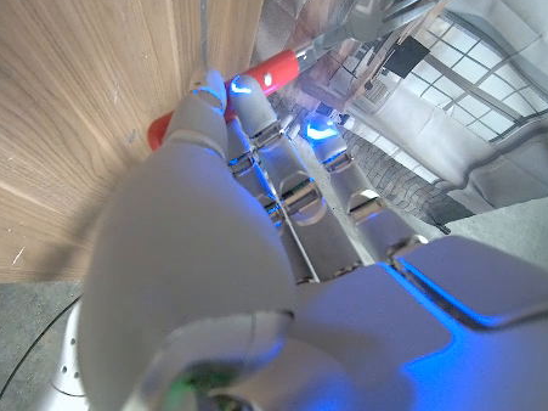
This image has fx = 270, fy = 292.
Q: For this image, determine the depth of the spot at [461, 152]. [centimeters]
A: Roughly 79.8 cm from the viewpoint.
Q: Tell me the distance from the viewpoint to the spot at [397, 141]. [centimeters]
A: Roughly 85.2 cm.
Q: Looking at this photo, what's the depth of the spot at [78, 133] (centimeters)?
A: Close to 30.0 cm.
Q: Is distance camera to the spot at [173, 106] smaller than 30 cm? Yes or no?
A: no
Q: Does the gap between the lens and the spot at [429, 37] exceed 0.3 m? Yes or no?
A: yes
